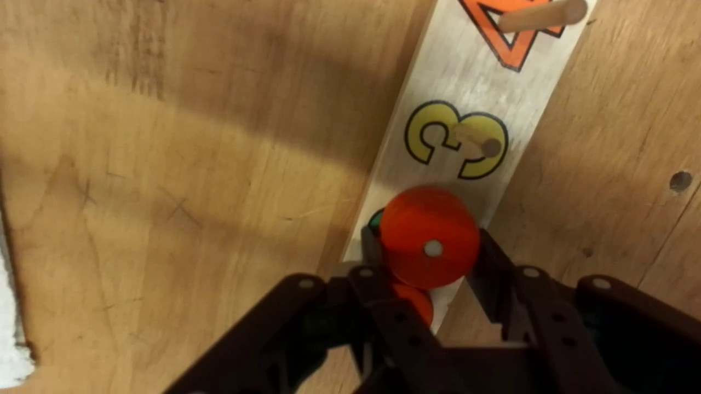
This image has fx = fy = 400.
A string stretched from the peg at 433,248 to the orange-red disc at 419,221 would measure 1.2cm.
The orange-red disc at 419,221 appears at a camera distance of 14.5cm.
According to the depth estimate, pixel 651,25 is 15.6cm from the camera.
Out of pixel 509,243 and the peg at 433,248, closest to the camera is the peg at 433,248.
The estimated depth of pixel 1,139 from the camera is 16.3cm.
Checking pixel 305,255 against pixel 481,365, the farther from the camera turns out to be pixel 305,255.
